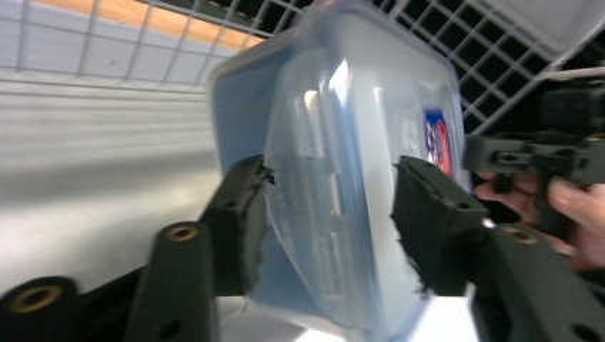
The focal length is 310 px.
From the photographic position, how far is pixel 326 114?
0.302 ft

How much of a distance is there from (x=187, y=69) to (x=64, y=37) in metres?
0.076

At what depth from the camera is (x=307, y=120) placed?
3.70 inches

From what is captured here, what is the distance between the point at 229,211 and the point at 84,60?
0.525ft

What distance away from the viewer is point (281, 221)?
11.0cm

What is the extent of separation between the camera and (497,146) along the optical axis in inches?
8.30

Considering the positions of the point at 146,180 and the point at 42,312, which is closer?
the point at 42,312

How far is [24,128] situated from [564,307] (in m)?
0.190

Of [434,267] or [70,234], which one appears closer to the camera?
[434,267]

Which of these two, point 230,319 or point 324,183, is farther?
point 230,319

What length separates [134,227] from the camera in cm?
13.5

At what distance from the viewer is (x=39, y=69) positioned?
0.162 metres

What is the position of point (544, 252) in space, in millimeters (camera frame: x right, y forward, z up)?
(48, 61, -16)

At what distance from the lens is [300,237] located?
108 mm

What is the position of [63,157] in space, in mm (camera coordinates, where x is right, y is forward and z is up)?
(-107, 137, 6)

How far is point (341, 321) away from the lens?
0.355ft

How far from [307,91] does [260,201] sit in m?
0.036
